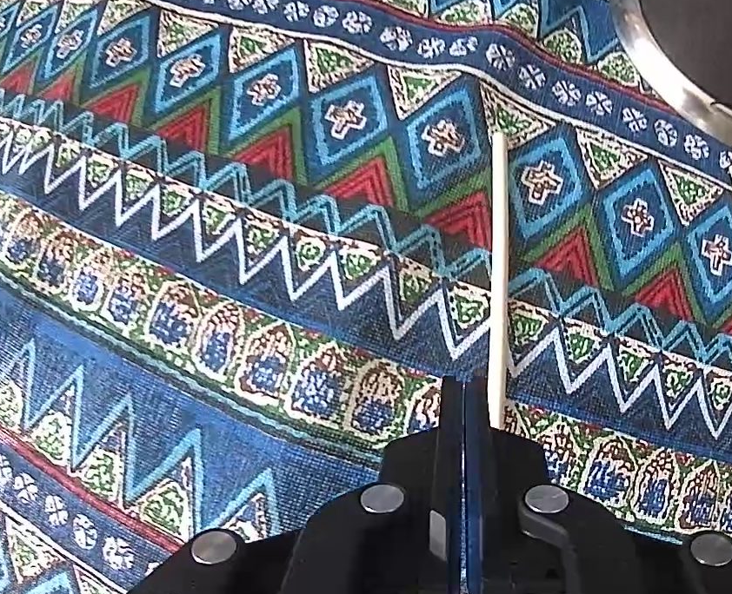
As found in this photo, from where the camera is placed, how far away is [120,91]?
19.2 cm

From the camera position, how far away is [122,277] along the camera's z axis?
17.1 cm

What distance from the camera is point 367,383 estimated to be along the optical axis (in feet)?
0.522

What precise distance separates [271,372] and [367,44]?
127mm

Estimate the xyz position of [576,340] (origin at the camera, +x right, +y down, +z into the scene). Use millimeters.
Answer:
(66, 14, 158)

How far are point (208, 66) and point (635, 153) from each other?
16.9 cm

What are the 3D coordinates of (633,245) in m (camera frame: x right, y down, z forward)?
(0.091, -0.017, 0.166)

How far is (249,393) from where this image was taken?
0.527 feet

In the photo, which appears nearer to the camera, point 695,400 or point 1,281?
point 695,400

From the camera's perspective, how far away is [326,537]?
71mm

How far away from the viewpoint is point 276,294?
16.8 cm

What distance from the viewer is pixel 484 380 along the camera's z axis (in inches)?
6.25

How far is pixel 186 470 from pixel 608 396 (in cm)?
13.5

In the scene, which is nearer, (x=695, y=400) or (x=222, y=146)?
(x=695, y=400)

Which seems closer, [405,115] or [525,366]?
[525,366]

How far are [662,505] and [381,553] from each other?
0.120 m

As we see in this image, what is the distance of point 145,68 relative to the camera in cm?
19.6

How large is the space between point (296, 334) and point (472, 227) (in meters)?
0.066

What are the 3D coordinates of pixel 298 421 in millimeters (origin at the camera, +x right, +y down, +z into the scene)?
(-21, 37, 156)

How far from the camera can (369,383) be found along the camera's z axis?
0.522 ft

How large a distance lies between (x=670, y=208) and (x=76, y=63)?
25.4 centimetres
